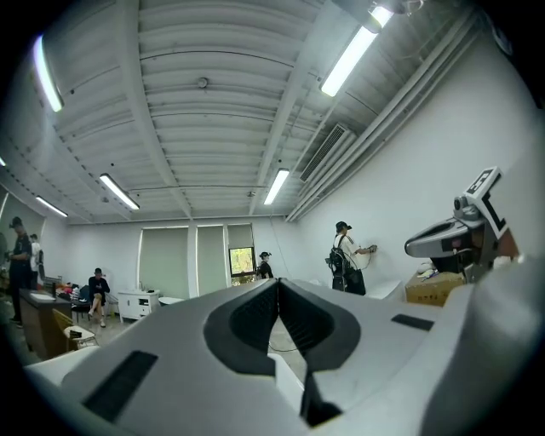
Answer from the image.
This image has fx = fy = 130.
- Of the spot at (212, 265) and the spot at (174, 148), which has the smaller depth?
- Looks like the spot at (174, 148).
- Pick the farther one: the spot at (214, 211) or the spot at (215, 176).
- The spot at (214, 211), it's more distant.
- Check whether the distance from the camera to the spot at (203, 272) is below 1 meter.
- no
